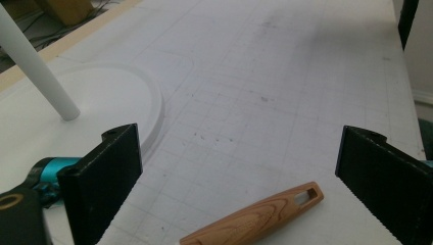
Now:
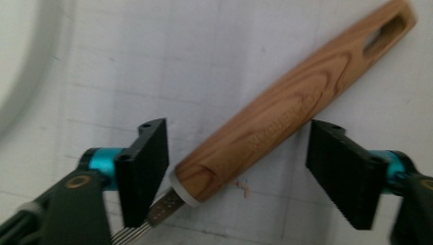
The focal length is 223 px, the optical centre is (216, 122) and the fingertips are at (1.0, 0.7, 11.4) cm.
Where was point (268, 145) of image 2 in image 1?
[238, 237]
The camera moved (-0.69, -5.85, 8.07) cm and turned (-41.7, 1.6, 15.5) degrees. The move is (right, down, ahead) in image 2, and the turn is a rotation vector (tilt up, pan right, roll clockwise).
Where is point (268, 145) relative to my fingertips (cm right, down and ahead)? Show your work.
Same point in image 1: (238, 237)
Lens distortion: small
Without the rotation = (238, 237) rotated by (41.7, -1.6, -15.5) degrees = (236, 58)
Parallax in y = 58 - 145 = -87 px
Pixels from centre = 58 - 122 = -64 px
Depth = (focal length * move down - pixels from centre * move ahead) / parallax = (223 * (-5.85) - (-64) * 8.07) / (-87) = (-1304.55 - (-516.48)) / (-87) = -788.07 / (-87) = 9.1 cm
Right of the camera = (x - centre x) * depth / focal length = (268 - 216) * 9.1 / 223 = 2.1 cm
Down from the camera = (y - centre y) * depth / focal length = (145 - 122) * 9.1 / 223 = 0.9 cm
Offset = (right, down, depth) - fingertips = (2.1, 0.9, 9.1) - (1.0, 0.7, 11.4) = (1.1, 0.2, -2.3) cm
Would closing now pinch that exact spot? yes
